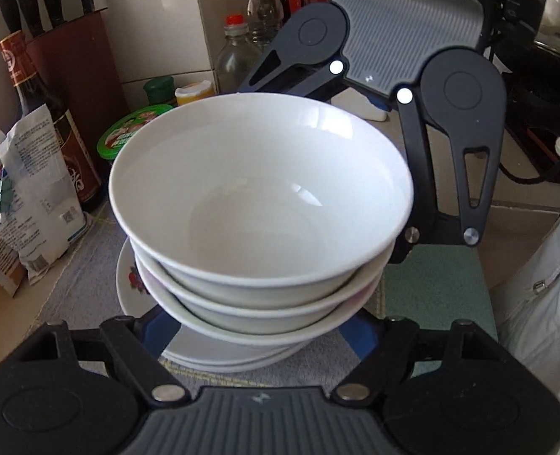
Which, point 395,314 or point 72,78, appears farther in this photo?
point 72,78

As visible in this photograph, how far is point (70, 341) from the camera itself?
7.1 cm

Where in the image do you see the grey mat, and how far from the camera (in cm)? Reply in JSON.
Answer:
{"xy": [96, 264], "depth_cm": 28.0}

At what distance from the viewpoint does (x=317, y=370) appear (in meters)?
0.20

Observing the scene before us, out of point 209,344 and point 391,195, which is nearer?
point 391,195

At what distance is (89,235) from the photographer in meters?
0.31

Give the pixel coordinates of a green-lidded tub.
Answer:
(130, 131)

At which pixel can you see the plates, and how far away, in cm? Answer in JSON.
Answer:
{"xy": [222, 350], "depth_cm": 17.7}

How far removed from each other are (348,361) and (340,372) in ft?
0.03

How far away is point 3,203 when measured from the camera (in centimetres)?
21.6

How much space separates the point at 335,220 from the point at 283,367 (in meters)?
0.12

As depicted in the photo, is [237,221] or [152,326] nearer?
[152,326]

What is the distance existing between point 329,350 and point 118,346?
16.2cm

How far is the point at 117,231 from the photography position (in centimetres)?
30.9

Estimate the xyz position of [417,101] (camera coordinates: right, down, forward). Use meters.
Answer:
(0.060, -0.054, 0.119)

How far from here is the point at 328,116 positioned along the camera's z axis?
13.4 cm

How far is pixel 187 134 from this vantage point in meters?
0.13

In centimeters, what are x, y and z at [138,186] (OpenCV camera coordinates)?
(-5.3, -1.6, 10.9)

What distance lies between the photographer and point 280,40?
0.15 metres

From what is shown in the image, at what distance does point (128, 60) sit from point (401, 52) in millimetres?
396
